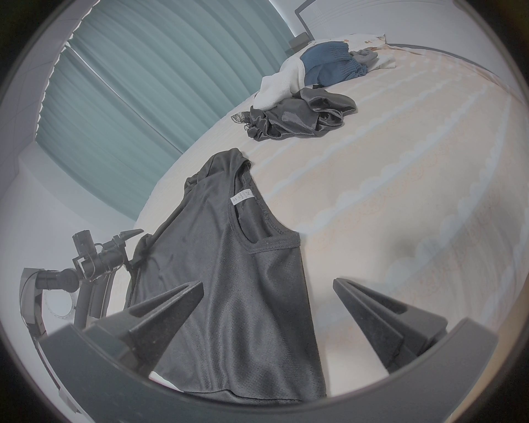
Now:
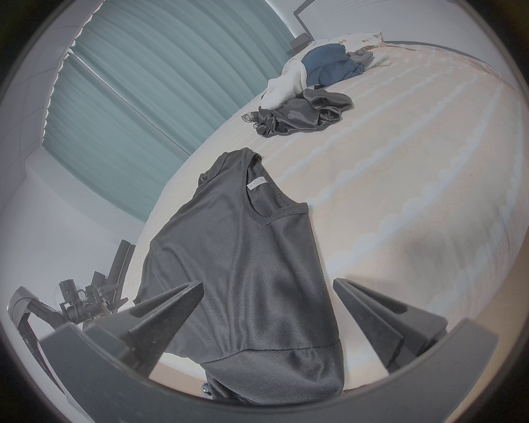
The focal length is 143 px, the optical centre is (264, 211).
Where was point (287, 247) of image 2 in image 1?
[273, 289]
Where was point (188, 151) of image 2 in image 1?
[180, 150]
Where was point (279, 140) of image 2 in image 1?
[271, 145]
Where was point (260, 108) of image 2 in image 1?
[252, 108]
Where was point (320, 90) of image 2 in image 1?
[320, 90]
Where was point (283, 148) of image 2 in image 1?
[275, 155]
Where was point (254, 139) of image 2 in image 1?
[245, 141]
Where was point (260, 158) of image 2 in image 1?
[250, 165]
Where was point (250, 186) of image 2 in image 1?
[233, 200]
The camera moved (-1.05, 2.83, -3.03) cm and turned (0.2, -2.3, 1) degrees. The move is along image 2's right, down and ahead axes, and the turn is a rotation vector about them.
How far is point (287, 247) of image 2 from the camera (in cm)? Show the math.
Match in image 1: (273, 289)
Lens distortion: too large to triangulate
Estimated depth: about 13.6 cm
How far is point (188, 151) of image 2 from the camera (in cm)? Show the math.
Match in image 1: (180, 150)
Lens distortion: too large to triangulate
Estimated depth: about 150.7 cm
